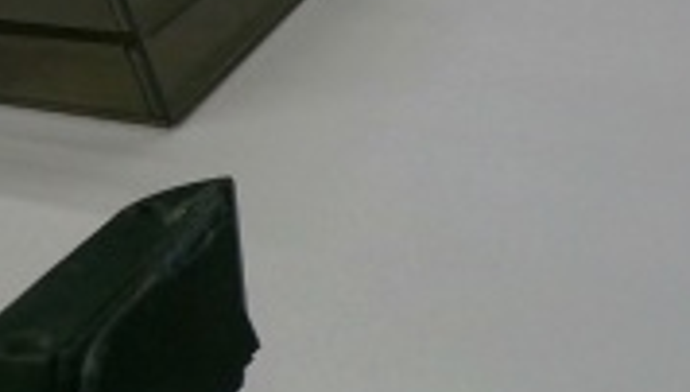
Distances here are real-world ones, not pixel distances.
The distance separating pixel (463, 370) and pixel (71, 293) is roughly 150 millimetres.
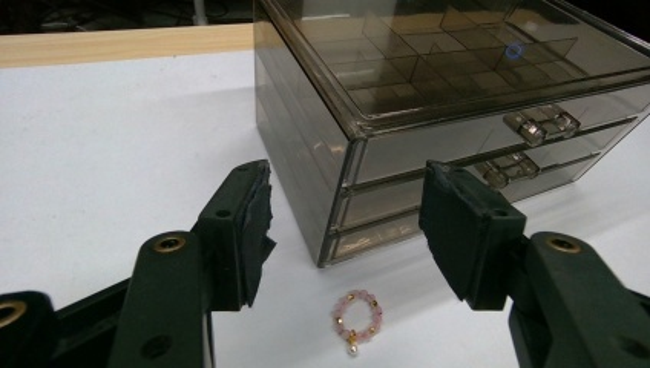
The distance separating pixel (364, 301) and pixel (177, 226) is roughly 121 millimetres.
